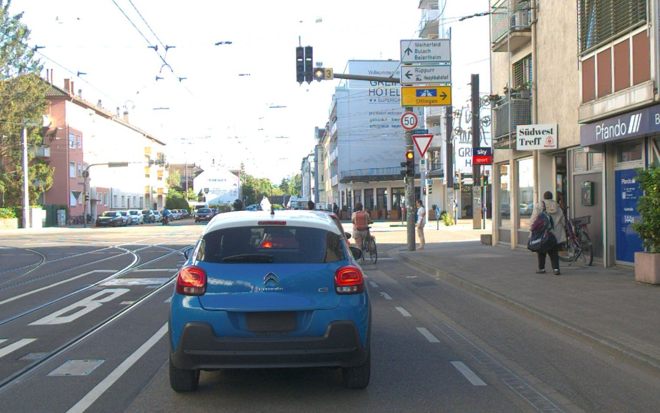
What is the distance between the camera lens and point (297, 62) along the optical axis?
22.9 meters

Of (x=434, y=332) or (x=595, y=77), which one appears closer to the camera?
(x=434, y=332)

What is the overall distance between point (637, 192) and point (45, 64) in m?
57.1

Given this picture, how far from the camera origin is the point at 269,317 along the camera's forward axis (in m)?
5.49

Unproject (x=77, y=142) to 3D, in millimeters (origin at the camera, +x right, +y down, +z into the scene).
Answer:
(-25759, -6222, 72256)

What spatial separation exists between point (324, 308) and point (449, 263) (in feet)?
38.7

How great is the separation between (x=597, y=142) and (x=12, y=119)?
52504mm

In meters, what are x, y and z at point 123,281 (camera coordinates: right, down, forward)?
(-4.33, 1.49, 14.81)

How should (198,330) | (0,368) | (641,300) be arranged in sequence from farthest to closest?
1. (641,300)
2. (0,368)
3. (198,330)

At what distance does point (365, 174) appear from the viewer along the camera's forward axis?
2915 inches

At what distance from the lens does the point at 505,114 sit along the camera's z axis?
2000 centimetres

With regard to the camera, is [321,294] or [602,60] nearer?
[321,294]

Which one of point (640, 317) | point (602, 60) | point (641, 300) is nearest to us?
point (640, 317)

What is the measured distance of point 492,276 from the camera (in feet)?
45.4

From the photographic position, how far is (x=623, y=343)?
720cm

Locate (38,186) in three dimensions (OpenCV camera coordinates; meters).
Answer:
(-27.85, -1.86, 67.82)

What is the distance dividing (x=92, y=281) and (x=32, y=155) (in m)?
51.1

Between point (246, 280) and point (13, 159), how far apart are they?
70251mm

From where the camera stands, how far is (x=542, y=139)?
57.6 ft

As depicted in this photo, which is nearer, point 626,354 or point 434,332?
point 626,354

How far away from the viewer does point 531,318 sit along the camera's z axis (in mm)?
9532

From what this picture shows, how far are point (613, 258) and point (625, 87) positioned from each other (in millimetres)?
3680

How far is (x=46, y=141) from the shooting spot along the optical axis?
69.1 meters
